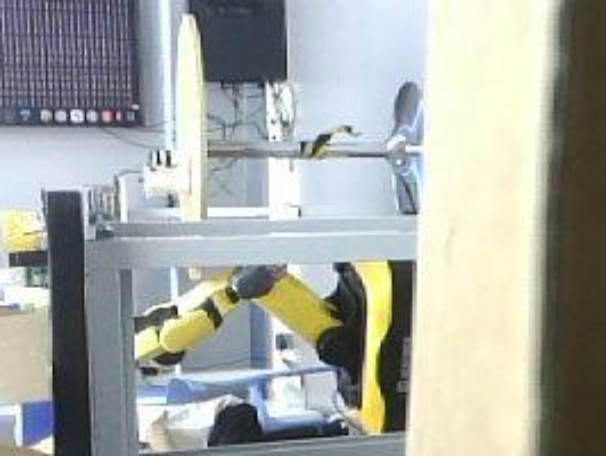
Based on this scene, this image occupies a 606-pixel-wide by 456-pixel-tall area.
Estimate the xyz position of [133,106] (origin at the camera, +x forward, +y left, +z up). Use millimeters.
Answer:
(5506, 794, 574)

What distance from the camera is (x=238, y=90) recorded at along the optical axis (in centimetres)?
543.5

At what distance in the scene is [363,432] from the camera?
3.401 metres

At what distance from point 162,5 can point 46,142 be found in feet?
2.756

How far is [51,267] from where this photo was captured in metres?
1.741

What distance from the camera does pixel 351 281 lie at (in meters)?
3.455

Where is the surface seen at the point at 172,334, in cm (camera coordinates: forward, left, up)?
(343.5, 39.1, -32.1)

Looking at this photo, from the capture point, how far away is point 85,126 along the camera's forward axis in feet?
17.977

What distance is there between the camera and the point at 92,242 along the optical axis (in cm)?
176.5

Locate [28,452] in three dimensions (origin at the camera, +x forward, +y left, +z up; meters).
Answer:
(1.731, 0.408, -0.338)

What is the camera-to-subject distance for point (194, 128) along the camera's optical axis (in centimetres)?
342.4

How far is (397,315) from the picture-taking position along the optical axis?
319.3 cm

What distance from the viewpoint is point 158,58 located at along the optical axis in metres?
5.498
